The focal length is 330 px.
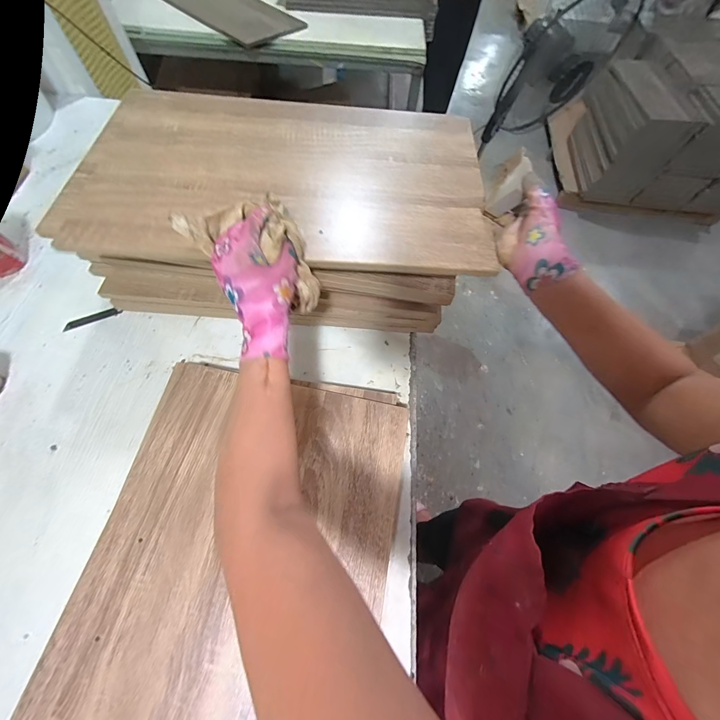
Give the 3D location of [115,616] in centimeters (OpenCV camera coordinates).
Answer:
(-27.1, 28.4, 36.0)

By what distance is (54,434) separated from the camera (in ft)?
1.597

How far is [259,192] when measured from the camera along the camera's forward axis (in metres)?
0.460

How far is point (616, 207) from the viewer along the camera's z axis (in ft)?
6.388

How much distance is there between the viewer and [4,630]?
0.386 m

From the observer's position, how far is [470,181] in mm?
492

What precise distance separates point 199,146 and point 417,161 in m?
0.336

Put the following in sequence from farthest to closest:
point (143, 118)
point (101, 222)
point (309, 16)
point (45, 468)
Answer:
point (309, 16)
point (143, 118)
point (45, 468)
point (101, 222)

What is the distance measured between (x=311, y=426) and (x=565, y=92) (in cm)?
136.3

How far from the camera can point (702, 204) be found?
1881mm

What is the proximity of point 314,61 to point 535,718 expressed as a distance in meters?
1.700

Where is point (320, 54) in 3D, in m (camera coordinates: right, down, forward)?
(-0.144, -1.118, 1.191)

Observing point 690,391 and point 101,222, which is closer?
point 690,391

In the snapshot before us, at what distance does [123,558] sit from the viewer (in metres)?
0.385

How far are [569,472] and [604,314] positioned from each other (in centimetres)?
125.5

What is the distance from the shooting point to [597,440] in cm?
138.3

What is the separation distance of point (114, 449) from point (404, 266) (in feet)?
1.630

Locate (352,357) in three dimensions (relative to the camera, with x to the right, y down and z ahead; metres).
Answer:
(-0.014, -0.005, 0.569)

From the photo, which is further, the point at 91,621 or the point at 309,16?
the point at 309,16

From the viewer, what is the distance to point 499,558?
0.805 ft

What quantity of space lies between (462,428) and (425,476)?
0.905 feet

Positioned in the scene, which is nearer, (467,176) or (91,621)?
(91,621)

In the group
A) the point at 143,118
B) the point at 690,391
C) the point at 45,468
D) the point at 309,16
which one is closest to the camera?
the point at 690,391
